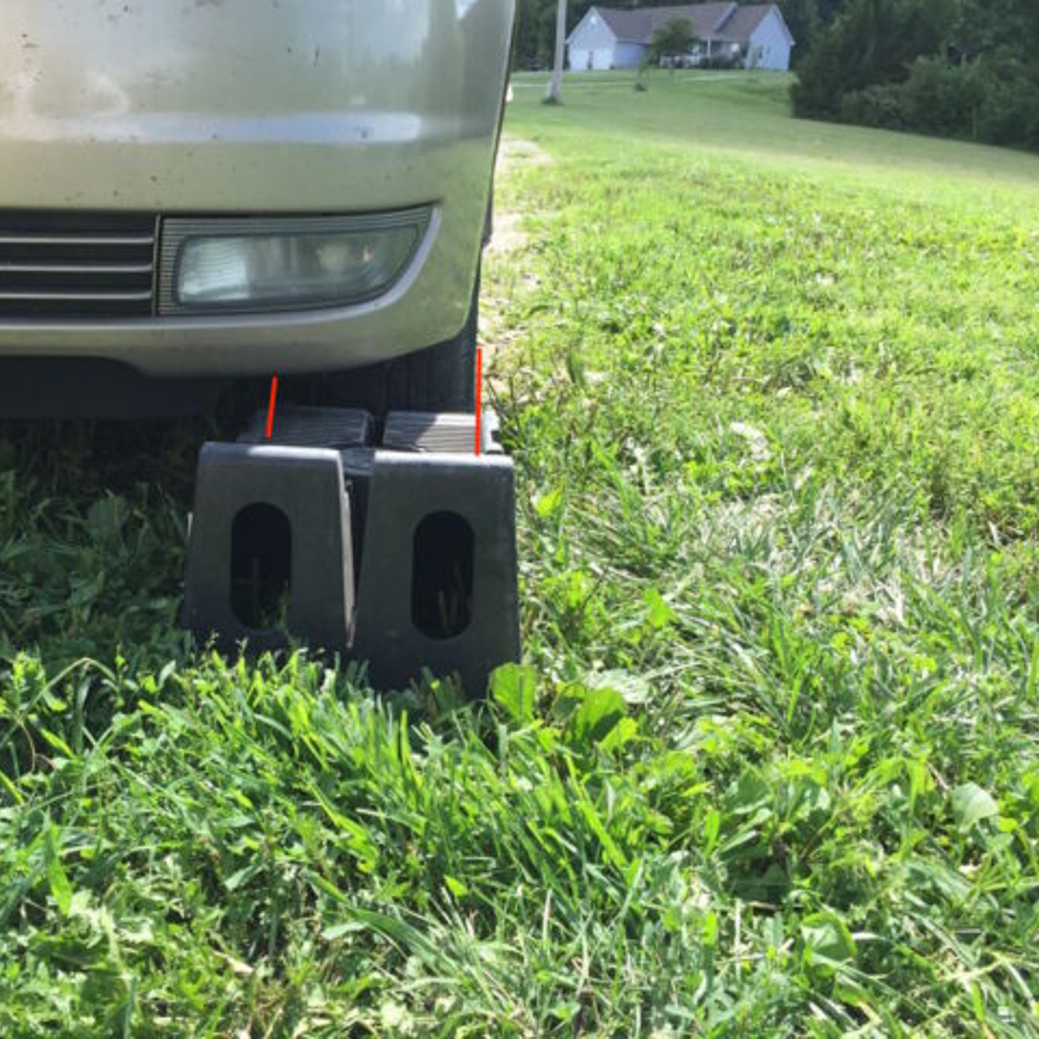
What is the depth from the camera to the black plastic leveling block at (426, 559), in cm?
159.0
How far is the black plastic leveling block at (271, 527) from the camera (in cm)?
161.8
